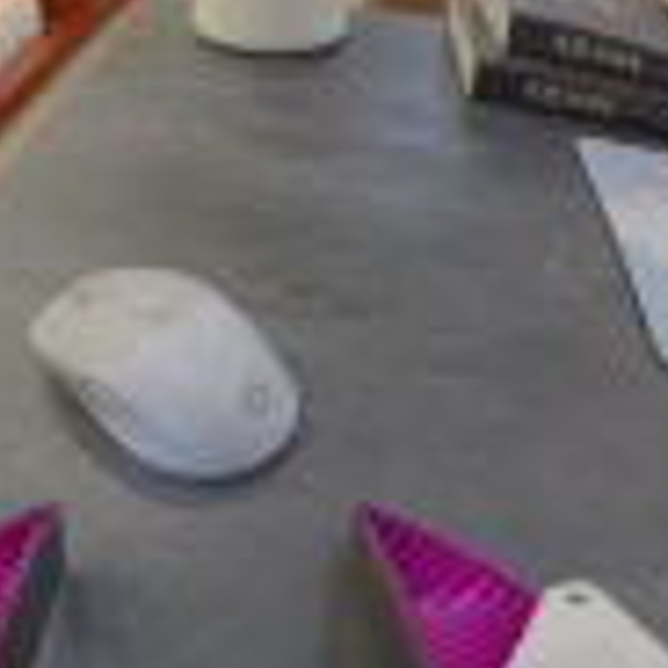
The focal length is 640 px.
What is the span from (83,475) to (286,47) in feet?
1.162

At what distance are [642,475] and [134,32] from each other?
1.584 ft

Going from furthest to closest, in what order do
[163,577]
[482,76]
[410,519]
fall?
[482,76] > [410,519] > [163,577]

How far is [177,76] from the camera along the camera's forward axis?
411 mm

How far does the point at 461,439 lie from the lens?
0.779 feet

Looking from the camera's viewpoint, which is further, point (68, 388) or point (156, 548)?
point (68, 388)

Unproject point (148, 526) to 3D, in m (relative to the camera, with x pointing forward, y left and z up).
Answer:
(0.199, 0.059, -0.065)

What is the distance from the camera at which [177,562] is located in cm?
19.2

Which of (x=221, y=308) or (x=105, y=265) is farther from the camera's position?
(x=105, y=265)

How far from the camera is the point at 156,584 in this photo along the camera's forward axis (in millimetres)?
186

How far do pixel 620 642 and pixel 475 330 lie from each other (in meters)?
0.193

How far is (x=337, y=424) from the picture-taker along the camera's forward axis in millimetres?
236

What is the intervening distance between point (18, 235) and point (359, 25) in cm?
36.3

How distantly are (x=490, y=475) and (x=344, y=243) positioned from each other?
13.4 centimetres

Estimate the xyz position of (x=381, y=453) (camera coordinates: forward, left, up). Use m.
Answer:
(0.230, -0.018, -0.044)

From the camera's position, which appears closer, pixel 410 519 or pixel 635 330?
pixel 410 519

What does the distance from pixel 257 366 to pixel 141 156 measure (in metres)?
0.185

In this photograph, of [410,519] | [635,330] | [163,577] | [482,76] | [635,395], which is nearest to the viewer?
[163,577]

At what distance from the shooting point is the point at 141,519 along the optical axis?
200 millimetres

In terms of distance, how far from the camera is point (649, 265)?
0.317 metres

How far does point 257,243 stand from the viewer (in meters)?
0.298

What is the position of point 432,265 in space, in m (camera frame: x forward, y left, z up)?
(0.301, -0.048, 0.032)

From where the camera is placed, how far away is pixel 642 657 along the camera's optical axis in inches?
3.31
